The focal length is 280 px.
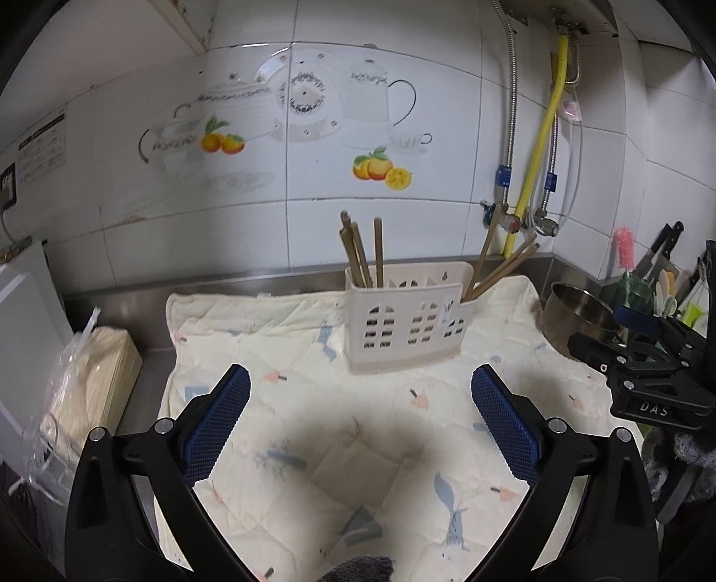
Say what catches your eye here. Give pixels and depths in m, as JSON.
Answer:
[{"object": "steel counter", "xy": [148, 286], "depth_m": 0.353}, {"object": "quilted mat", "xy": [313, 430], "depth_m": 0.299}, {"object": "caddy", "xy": [407, 323], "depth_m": 0.361}]

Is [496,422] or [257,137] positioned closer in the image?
[496,422]

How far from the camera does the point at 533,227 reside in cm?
52.4

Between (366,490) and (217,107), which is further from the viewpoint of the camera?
(217,107)

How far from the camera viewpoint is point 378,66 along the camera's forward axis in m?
0.316

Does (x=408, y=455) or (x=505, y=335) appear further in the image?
(x=505, y=335)

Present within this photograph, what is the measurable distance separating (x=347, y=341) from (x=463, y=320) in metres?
0.179

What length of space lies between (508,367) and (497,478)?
0.688ft

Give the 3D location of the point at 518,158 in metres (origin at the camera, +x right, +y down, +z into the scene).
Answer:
(0.325, -0.269, 0.454)

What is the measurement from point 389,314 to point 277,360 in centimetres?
18.6

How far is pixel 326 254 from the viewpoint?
0.446 m

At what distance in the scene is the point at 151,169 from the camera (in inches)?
11.45

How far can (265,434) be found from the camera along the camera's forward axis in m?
0.284

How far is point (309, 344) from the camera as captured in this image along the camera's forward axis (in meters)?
0.434

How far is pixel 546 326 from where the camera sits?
0.466m

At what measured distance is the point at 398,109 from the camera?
361mm

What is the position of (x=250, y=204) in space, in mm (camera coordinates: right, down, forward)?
(-162, -125, 372)

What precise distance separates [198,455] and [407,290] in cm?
29.4
